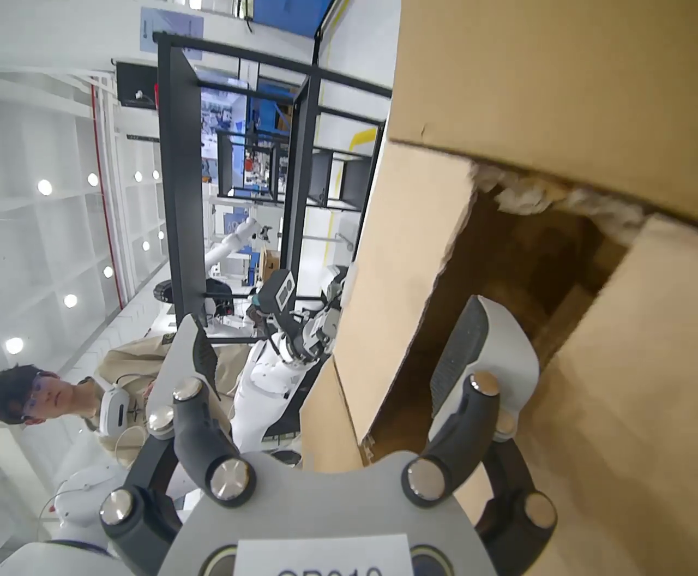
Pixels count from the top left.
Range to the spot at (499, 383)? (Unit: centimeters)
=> 7.6 cm
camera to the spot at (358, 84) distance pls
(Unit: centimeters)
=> 66.0 cm
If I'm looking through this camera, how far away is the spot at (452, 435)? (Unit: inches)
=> 2.6 in
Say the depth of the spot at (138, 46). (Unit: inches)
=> 96.3 in
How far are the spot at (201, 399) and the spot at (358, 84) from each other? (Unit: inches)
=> 32.0 in
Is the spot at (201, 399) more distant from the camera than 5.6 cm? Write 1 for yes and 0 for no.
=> 1
